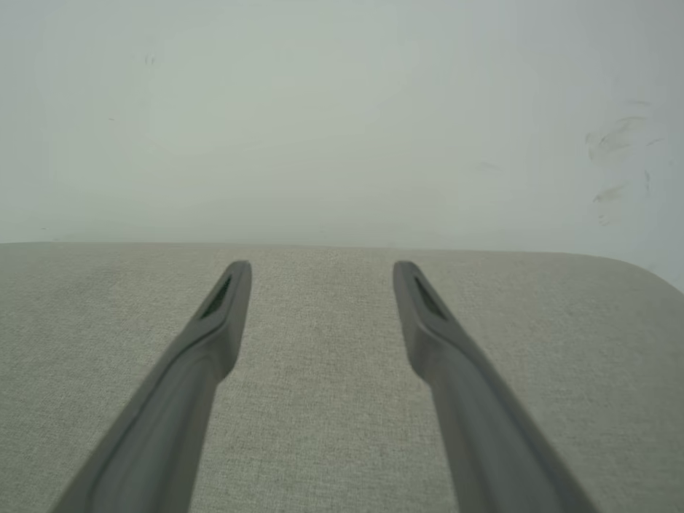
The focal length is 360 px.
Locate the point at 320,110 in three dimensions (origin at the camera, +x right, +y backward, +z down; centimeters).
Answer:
(-3.5, -57.3, -23.9)

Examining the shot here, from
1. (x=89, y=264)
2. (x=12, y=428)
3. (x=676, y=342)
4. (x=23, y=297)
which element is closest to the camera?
(x=12, y=428)

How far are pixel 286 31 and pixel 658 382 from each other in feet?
1.976

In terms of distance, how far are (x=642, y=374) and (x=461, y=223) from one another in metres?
0.387

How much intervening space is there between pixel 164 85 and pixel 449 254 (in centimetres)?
53.4

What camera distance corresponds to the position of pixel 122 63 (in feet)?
1.829

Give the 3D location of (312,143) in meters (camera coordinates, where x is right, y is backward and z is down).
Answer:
(-0.051, -0.601, -0.193)

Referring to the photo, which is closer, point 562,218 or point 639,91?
point 639,91

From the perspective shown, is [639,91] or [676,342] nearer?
[676,342]

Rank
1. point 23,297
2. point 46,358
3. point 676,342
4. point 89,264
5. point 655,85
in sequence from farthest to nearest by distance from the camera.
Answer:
point 655,85
point 89,264
point 23,297
point 676,342
point 46,358

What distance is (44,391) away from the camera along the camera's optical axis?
0.274m

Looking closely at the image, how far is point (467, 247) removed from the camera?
673mm

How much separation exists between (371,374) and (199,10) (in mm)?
576

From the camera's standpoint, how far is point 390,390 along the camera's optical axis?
0.917 feet

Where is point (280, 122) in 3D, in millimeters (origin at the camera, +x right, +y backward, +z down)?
(-105, -587, -227)

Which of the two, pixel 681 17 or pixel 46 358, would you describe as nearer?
pixel 46 358

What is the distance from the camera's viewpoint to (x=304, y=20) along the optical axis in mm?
513

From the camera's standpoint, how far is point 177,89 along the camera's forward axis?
0.572 metres

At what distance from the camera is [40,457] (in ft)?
0.753

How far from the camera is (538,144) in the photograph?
1.886ft

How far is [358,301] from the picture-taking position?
37.6 cm

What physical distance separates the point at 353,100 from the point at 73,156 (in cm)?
55.5

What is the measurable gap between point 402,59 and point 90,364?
1.814 feet
